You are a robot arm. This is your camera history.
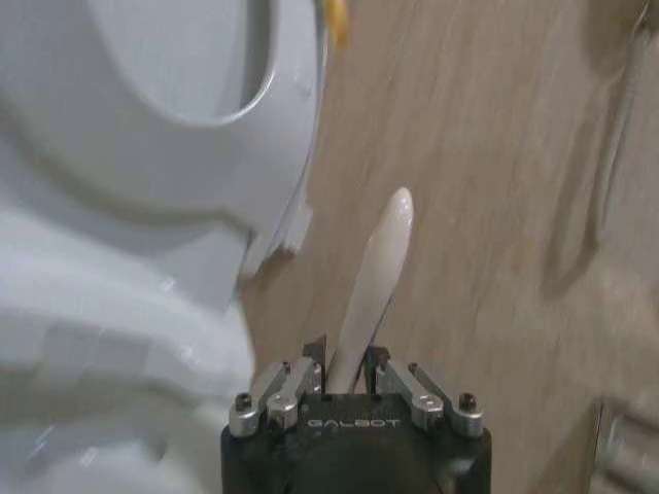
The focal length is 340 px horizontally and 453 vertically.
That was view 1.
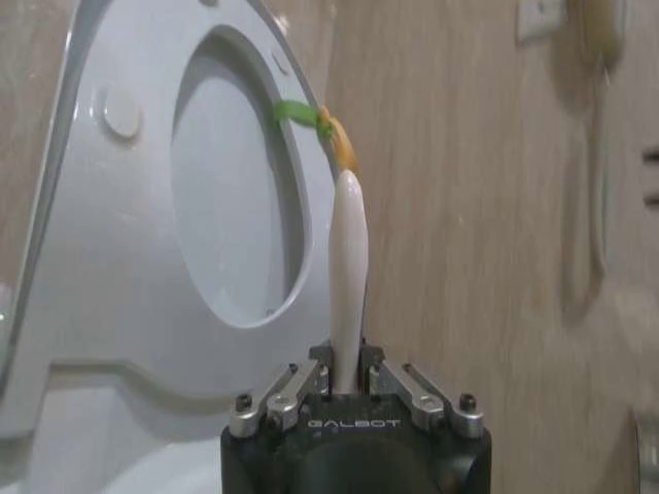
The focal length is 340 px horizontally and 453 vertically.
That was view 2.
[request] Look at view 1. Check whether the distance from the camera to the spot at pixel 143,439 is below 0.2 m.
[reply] no
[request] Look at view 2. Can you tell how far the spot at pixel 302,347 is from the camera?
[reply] From the lens, the spot at pixel 302,347 is about 0.459 m away.
